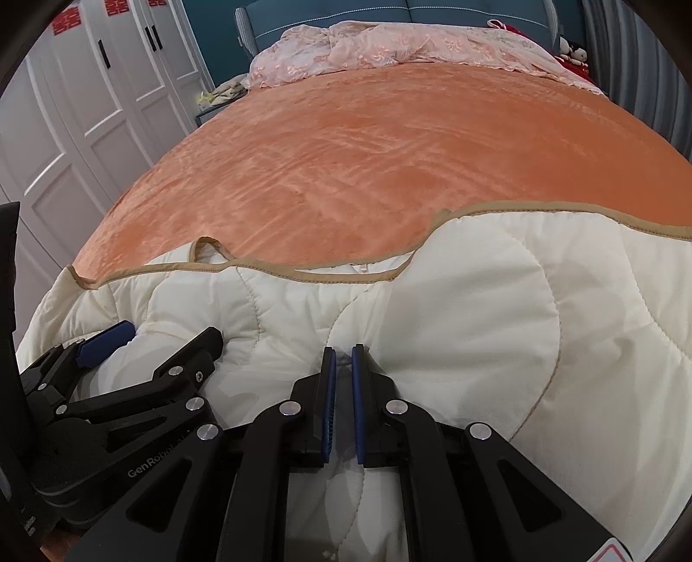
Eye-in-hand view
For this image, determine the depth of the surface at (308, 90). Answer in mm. The depth is 596 millimeters.
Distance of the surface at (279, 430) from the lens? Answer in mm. I'd estimate 65 millimeters.
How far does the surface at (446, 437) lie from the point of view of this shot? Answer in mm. I'd estimate 68 millimeters.
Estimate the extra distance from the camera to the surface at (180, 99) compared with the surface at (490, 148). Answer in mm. 848 millimeters farther.
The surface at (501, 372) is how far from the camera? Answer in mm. The surface at (501, 372) sits about 85 millimeters away.
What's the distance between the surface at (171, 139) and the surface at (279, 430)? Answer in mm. I'd say 1670 millimeters.
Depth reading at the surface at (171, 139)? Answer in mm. Roughly 1090 millimeters from the viewpoint.
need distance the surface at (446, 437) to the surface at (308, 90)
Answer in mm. 820 millimeters
